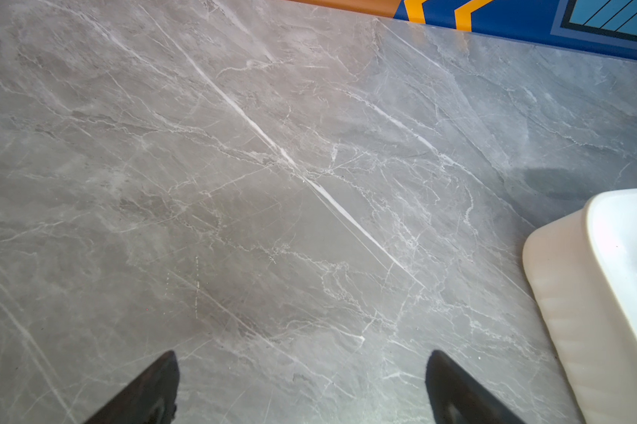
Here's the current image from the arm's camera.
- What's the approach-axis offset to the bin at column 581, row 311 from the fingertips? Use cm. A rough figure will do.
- Still 8 centimeters.
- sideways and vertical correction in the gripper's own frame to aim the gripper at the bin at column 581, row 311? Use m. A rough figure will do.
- Move the gripper 0.21 meters right and 0.06 meters down.
